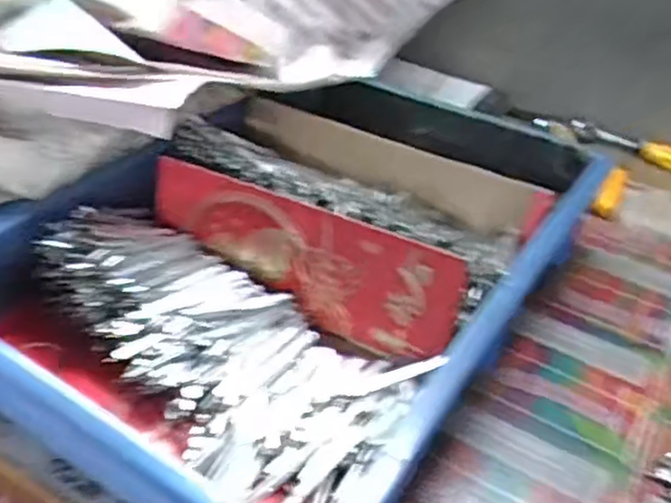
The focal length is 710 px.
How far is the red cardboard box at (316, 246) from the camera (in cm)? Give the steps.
Opposite edges: (156, 204), (554, 197)
Physical size ≈ 29.5 cm
Size in the image = sqrt((554 - 156)^2 + (204 - 197)^2) = 398 px
Distance from the camera = focal length * physical size / size in the image = 710 * 29.5 / 398 = 52.6 cm
